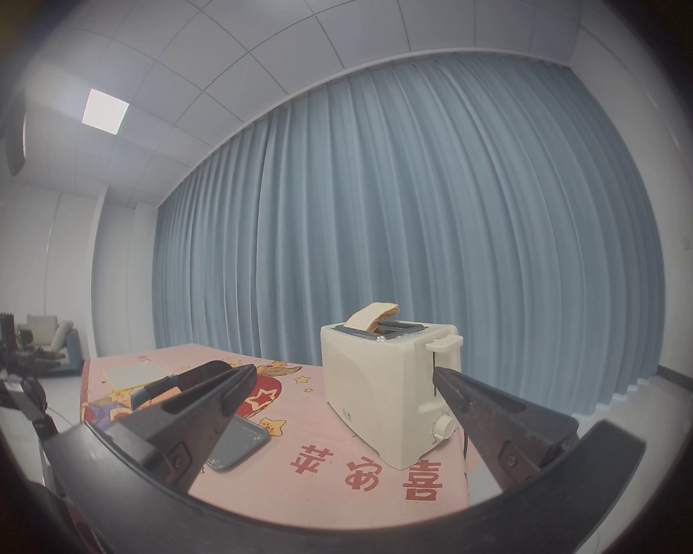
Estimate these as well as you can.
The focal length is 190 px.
1. Find the real distance, not the image one, between the spot at (325, 127) and the spot at (335, 145).
Estimated: 22.9 cm.
2. does the spot at (250, 439) sit closer to the lens than the spot at (337, 127) does
Yes or no?
Yes
3. Can you see whether the spot at (325, 127) or the spot at (379, 265) is farther from the camera?
Probably the spot at (325, 127).
4. Estimate depth: the spot at (373, 171).
About 103.3 cm from the camera.
5. What's the distance from my viewpoint to the spot at (279, 130)?
Close to 137.1 cm.
6. distance camera the spot at (335, 145)
Roughly 113.4 cm from the viewpoint.
